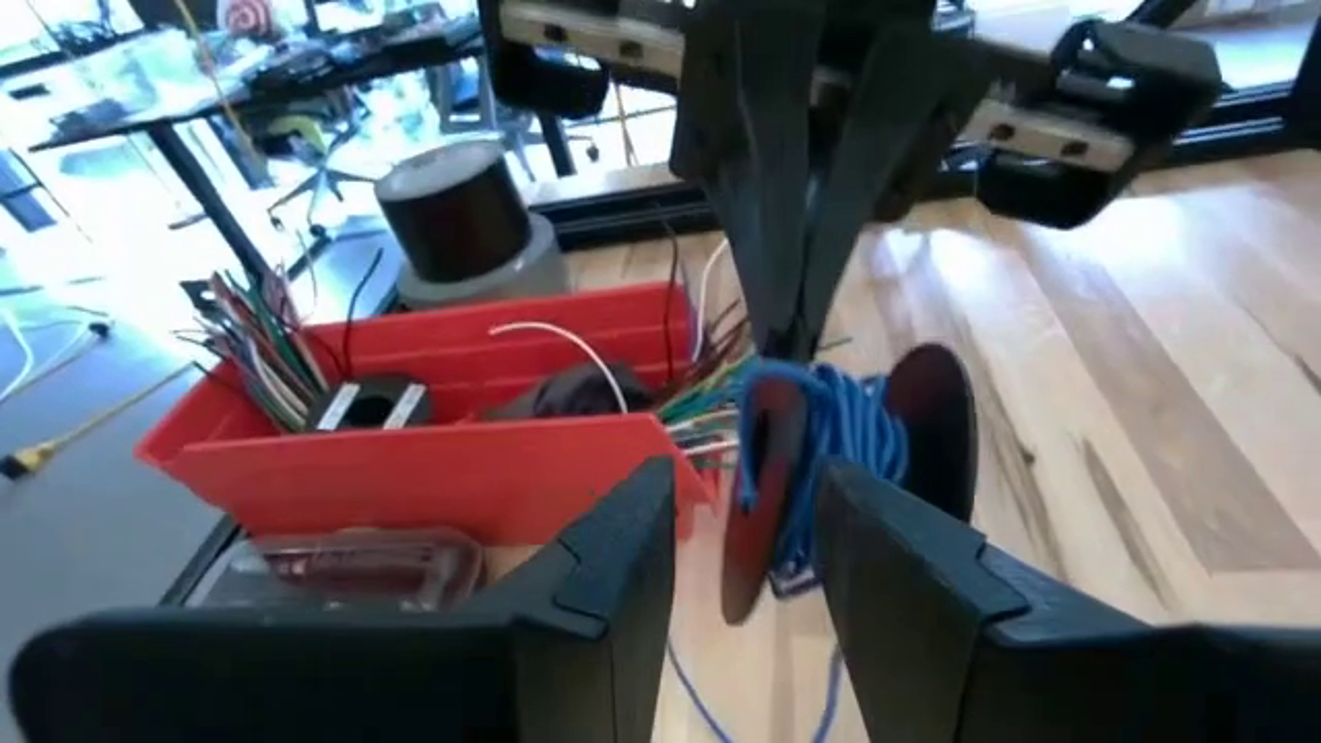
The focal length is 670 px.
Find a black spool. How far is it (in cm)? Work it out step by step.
Position in the image: (446, 195)
Opposite edges: (397, 234), (515, 190)
Size in pixels = sqrt((515 - 397)**2 + (234 - 190)**2) = 126 px
Actual size ~ 9.5 cm
Distance = focal length * actual size / size in pixels = 670 * 9.5 / 126 = 50.5 cm
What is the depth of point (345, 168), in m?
3.101
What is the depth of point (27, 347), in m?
2.754
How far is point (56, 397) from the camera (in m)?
2.380
